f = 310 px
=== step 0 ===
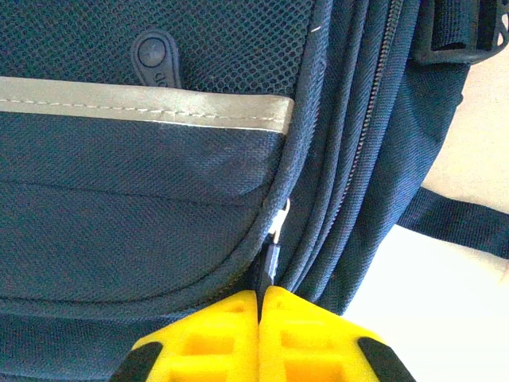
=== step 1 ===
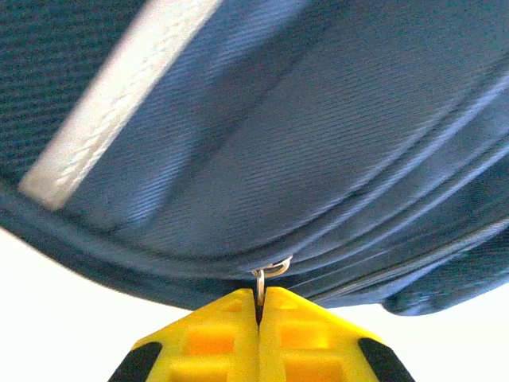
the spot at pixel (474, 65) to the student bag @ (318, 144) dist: 4.0 cm
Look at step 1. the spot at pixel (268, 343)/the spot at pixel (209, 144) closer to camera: the spot at pixel (268, 343)
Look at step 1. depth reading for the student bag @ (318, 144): 7.9 cm
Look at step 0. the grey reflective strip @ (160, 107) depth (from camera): 7.9 cm
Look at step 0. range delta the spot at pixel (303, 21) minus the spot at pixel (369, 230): -3.4 cm
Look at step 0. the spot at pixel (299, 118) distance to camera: 7.5 cm
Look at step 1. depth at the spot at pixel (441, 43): 7.2 cm
